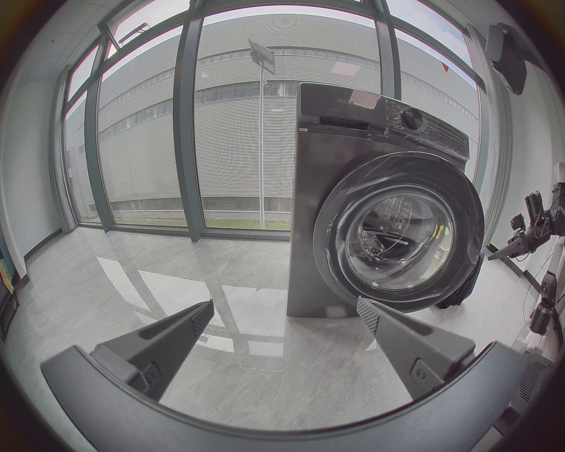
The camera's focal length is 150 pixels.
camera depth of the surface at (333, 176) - 35.7 cm.
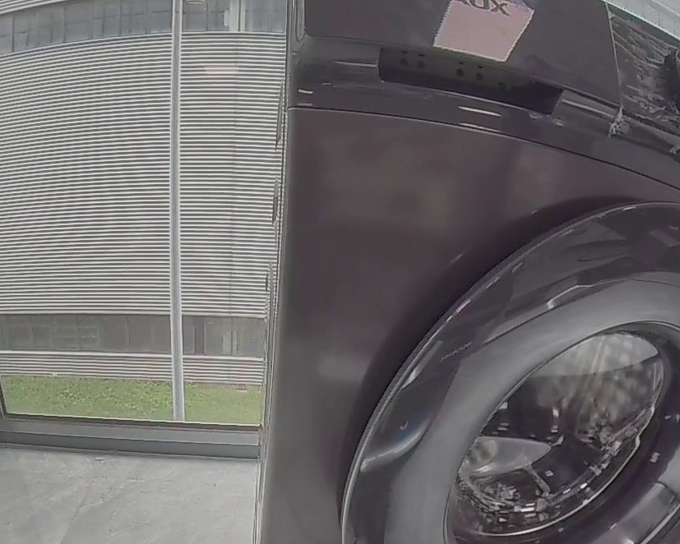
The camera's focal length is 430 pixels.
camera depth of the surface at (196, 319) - 100.7 cm.
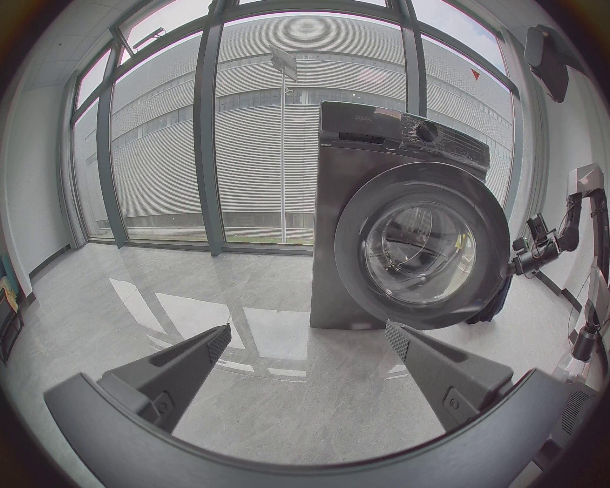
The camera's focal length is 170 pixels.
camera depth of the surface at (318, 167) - 40.8 cm.
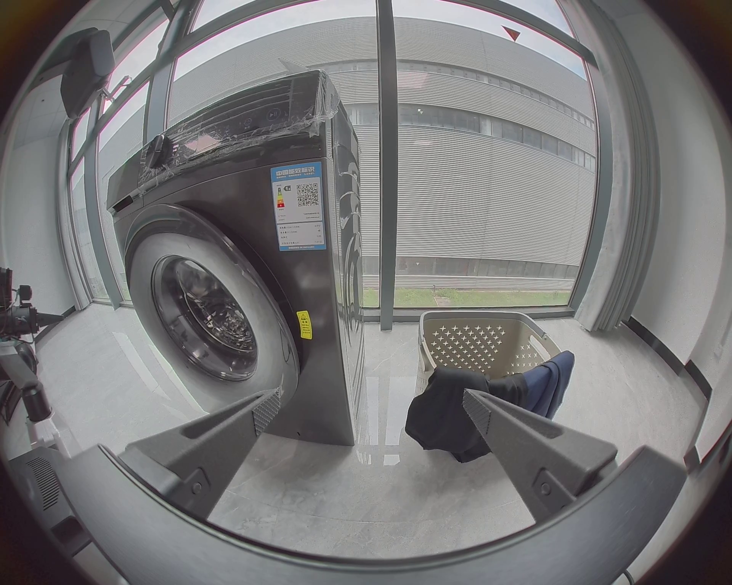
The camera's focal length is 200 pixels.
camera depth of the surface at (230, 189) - 21.6 cm.
